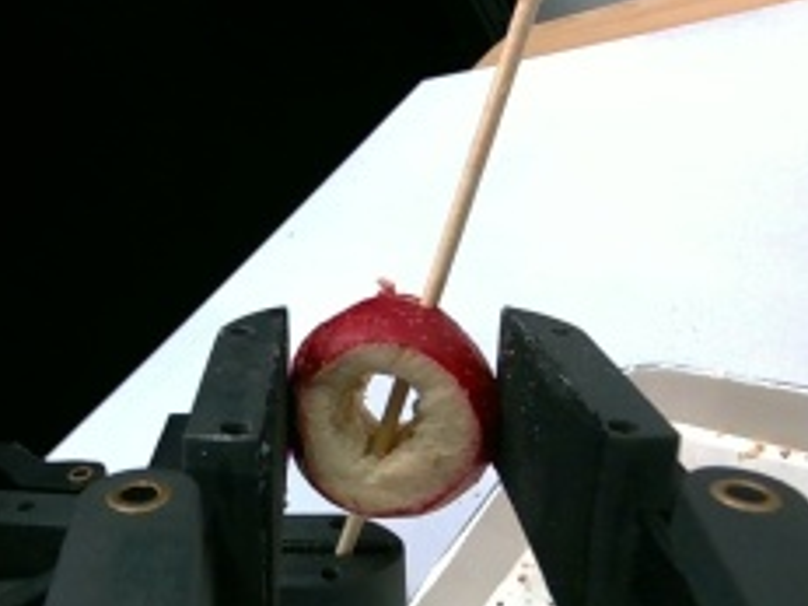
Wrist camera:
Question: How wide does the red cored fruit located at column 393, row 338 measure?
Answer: 2.3 centimetres.

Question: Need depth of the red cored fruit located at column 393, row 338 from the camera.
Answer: 8.7 centimetres.

